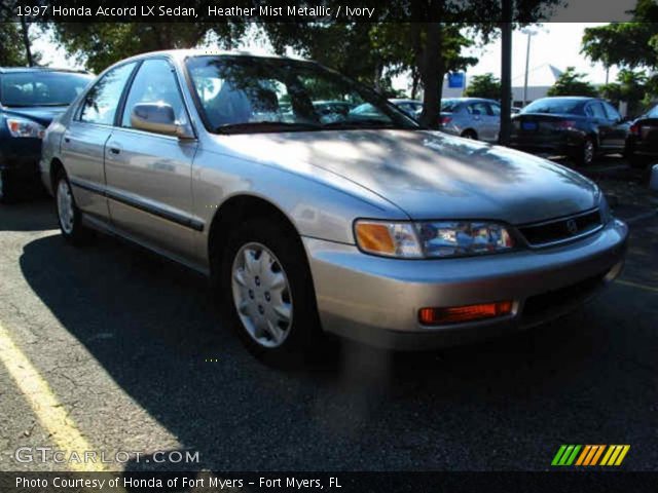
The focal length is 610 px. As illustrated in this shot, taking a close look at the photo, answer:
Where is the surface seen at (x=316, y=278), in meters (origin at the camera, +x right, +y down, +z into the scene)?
(-0.05, 0.13, 2.51)

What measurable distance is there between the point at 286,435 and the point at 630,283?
2917mm

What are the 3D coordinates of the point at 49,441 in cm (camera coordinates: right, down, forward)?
(-107, 75, 234)

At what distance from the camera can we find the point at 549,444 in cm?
230

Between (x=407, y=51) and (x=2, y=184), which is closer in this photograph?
(x=2, y=184)

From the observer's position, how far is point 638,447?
2277 mm

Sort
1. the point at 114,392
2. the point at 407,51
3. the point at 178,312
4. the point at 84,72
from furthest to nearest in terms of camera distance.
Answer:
the point at 407,51
the point at 84,72
the point at 178,312
the point at 114,392

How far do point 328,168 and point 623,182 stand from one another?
25.0 feet

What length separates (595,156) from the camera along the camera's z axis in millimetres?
11617

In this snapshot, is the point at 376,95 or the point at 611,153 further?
the point at 611,153

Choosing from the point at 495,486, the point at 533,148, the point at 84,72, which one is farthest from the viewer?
the point at 533,148

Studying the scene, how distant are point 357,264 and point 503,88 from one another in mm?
8160

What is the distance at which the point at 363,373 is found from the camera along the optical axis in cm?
285

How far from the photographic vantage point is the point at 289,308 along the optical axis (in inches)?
107

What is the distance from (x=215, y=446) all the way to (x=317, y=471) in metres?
0.41

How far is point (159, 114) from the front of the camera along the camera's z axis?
3.30 m

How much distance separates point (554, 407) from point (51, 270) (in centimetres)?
357

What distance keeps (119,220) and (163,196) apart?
2.59 feet

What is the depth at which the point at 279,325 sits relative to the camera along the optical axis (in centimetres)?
281

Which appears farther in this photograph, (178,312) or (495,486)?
(178,312)

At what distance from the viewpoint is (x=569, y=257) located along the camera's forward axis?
2576mm

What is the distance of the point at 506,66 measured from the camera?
9.63 meters

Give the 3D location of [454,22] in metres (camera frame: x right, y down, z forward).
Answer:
(2.09, -3.72, 10.10)
